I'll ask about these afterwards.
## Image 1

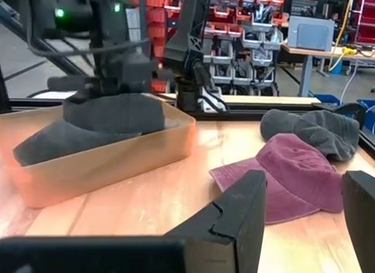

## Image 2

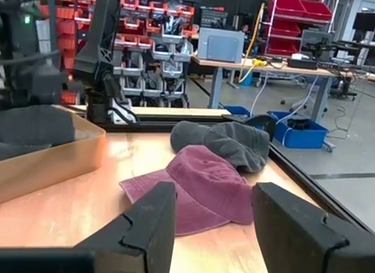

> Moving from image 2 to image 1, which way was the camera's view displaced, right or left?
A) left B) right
A
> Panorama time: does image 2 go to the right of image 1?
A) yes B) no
A
